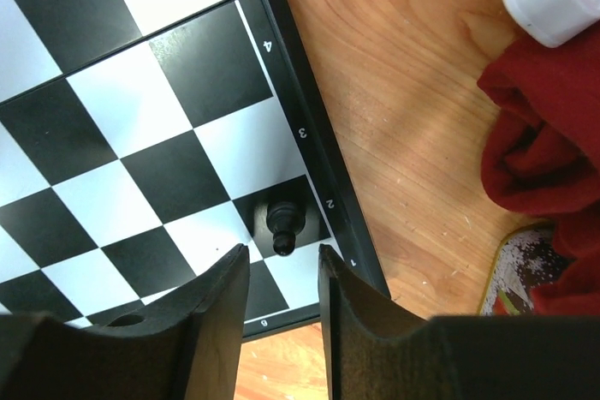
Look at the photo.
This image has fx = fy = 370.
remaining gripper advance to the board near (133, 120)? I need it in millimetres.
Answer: 25 millimetres
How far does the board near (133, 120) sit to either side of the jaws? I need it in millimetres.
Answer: 52 millimetres left
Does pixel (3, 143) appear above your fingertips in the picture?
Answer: yes
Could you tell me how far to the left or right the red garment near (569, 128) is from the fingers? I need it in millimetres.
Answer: 81 millimetres right
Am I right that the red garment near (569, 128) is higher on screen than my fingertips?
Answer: yes
